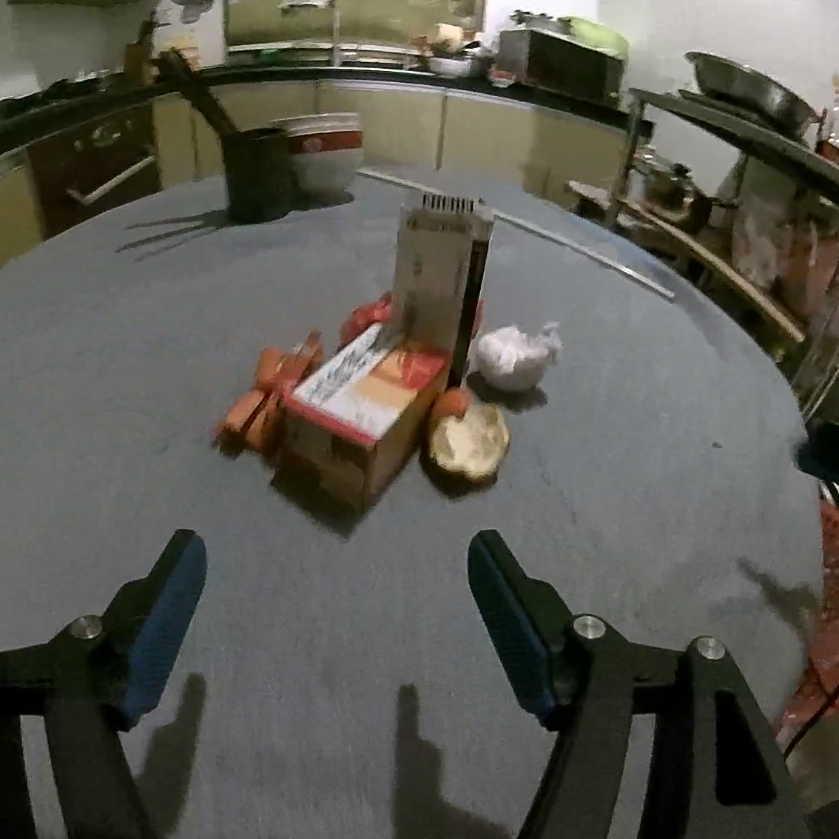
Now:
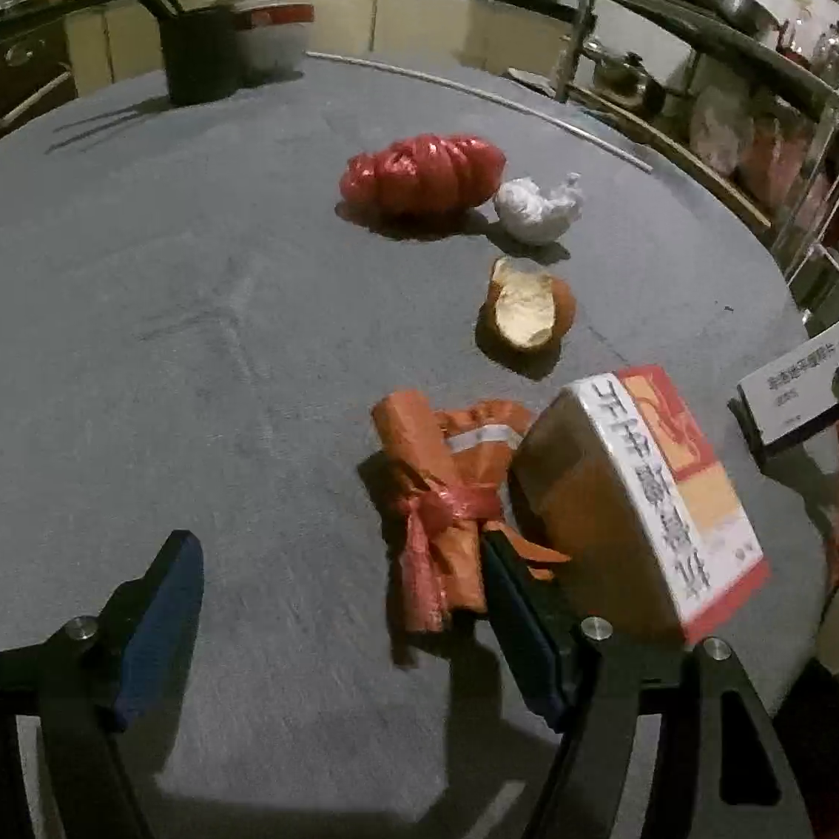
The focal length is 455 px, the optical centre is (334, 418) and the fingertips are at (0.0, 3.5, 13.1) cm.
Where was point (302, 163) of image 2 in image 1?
[324, 298]
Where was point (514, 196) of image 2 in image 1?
[490, 348]
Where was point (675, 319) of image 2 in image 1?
[646, 458]
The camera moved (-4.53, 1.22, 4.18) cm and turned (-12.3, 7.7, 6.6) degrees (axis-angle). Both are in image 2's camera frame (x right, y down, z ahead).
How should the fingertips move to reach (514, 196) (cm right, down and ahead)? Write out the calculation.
In image 1: (490, 348)
Lens distortion: too large to triangulate
Estimated depth ~ 20.7 cm
Right of the camera ~ 9.5 cm
Down from the camera ~ -11.8 cm
From the fingertips = (right, down, depth) - fingertips = (9.5, -11.8, 20.7) - (0.0, 3.5, 13.1) = (9.5, -15.3, 7.6) cm
Would the fingertips close on that exact spot? no
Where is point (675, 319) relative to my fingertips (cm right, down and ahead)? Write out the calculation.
In image 1: (646, 458)
Lens distortion: too large to triangulate
Estimated depth ~ 20.9 cm
Right of the camera ~ 20.2 cm
Down from the camera ~ -5.8 cm
From the fingertips = (right, down, depth) - fingertips = (20.2, -5.8, 20.9) - (0.0, 3.5, 13.1) = (20.2, -9.3, 7.8) cm
Would the fingertips close on that exact spot? no
